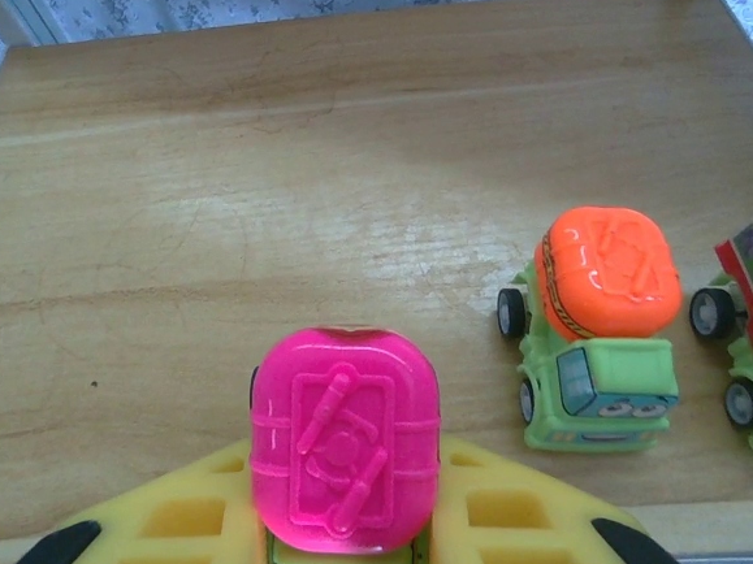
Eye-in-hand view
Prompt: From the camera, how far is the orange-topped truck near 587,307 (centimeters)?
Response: 10.2 centimeters

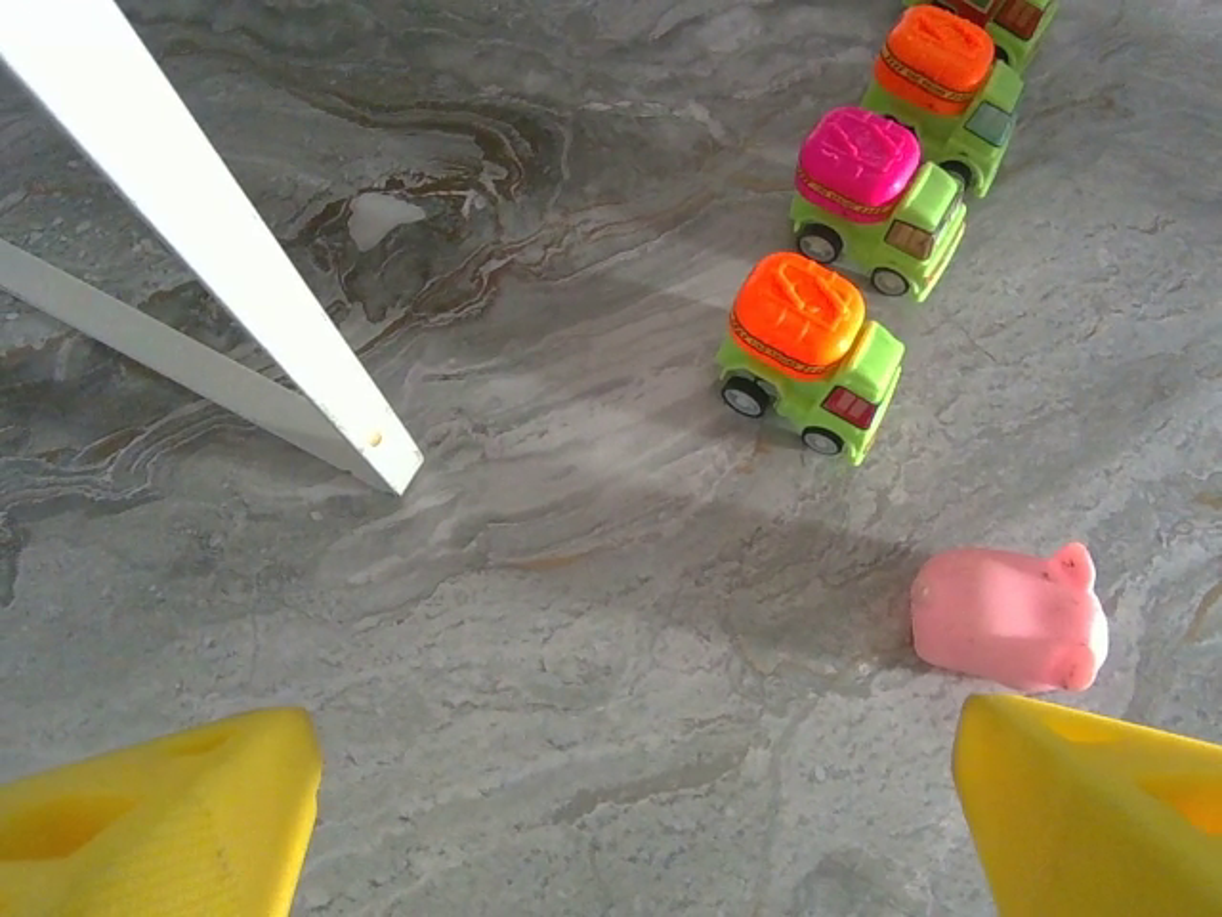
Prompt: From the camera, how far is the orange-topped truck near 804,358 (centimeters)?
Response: 17.5 centimeters

